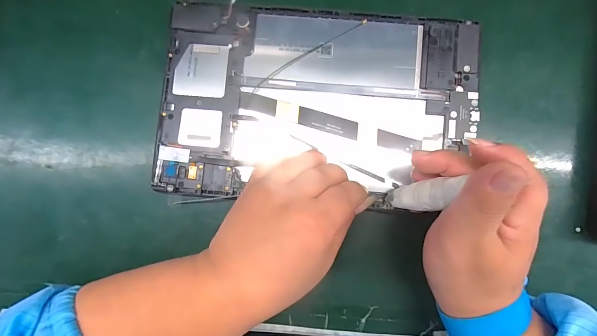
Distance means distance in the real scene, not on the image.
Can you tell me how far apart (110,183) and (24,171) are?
0.072 meters

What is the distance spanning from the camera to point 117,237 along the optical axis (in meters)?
0.261

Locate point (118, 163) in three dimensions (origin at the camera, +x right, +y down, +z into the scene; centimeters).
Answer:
(-14.6, -0.4, 26.4)

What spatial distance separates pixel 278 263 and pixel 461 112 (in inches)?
6.80

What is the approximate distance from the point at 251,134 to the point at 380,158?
10.0 cm

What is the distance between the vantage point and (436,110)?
0.761ft

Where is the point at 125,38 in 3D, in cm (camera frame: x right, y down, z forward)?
(-14.6, -11.0, 27.5)

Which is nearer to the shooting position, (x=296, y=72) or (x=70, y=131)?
(x=296, y=72)

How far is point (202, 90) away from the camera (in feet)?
0.817

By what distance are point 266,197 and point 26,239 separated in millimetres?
216

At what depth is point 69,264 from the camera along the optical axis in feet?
0.869

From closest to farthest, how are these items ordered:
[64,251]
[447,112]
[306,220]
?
1. [306,220]
2. [447,112]
3. [64,251]

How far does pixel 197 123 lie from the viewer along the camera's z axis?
0.249 metres

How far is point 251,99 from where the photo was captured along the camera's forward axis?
0.804 ft

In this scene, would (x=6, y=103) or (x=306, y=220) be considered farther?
(x=6, y=103)

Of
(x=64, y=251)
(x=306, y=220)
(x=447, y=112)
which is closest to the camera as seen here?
(x=306, y=220)

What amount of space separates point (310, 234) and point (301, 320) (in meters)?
0.106

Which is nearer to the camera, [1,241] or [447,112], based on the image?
[447,112]

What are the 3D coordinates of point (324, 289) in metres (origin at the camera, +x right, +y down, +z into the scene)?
(0.021, 0.095, 0.247)

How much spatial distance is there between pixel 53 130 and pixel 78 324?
174 mm

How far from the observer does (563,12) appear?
0.802 ft

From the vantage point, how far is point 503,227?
0.156 metres

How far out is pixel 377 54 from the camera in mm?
240
